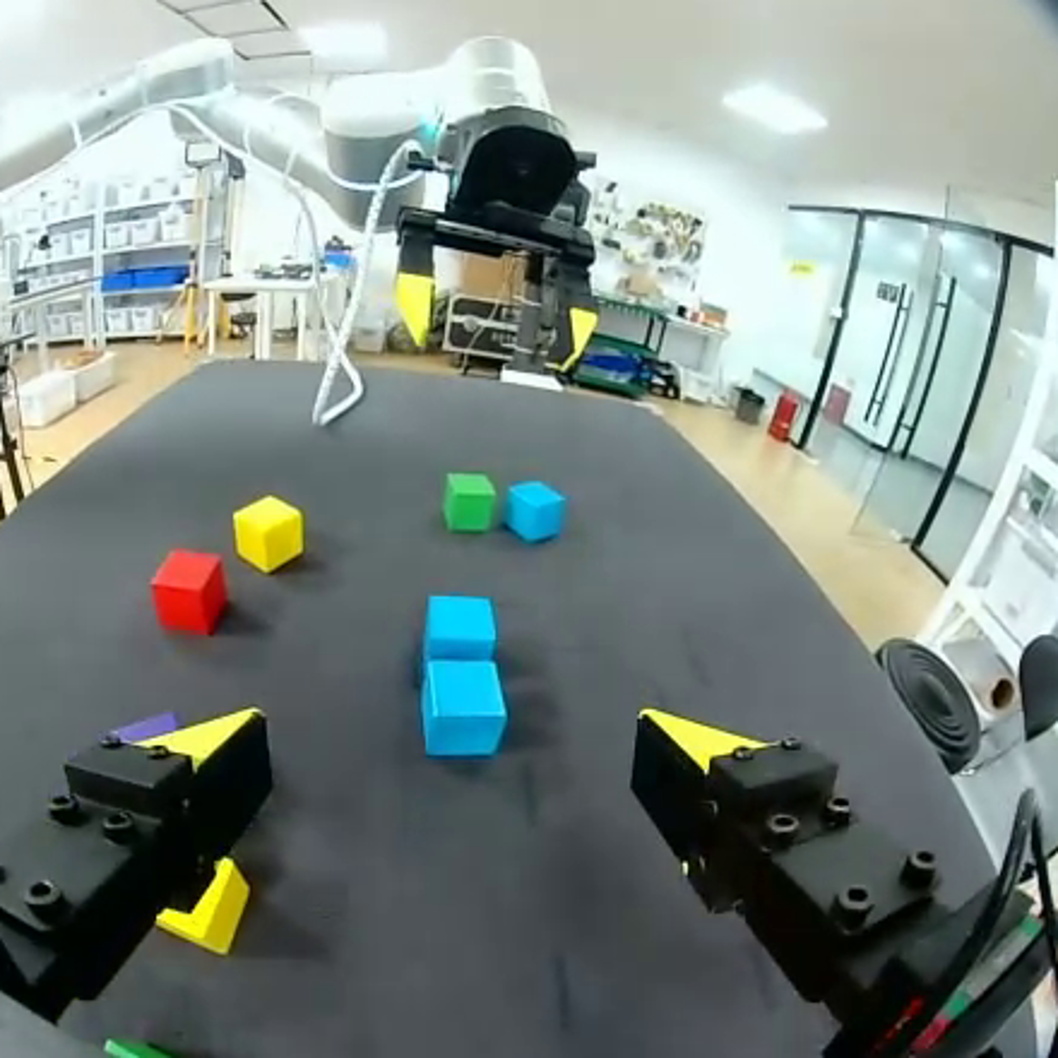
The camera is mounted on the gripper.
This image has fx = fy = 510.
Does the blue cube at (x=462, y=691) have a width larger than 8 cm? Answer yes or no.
No.
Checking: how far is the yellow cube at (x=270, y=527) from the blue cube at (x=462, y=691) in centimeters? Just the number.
14.9
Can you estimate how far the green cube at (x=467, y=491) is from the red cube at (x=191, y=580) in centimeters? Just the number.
19.3
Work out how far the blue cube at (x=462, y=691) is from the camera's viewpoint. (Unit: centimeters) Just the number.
19.9
